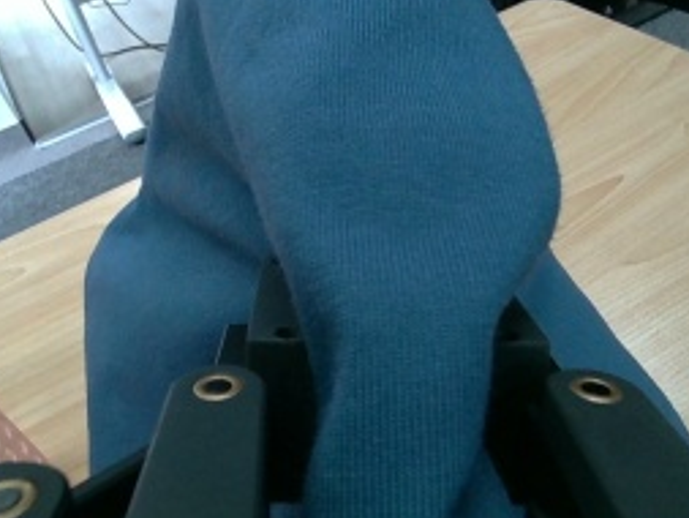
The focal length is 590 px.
For my depth test, please say which of the cloth at x=363, y=189 and the surface at x=1, y=287 is the farther object. Answer: The surface at x=1, y=287.
Let me know the depth of the surface at x=72, y=358. Report lengths in cm. A rough figure will do. Answer: Around 33 centimeters.
I need to know: is the surface at x=396, y=137 nearer the camera than the surface at x=674, y=25 is? Answer: Yes.
What's the as-the-crow-flies distance from the surface at x=1, y=287 to the cloth at x=363, y=189, in cm? A rough figure will do. Answer: Around 38 centimeters.
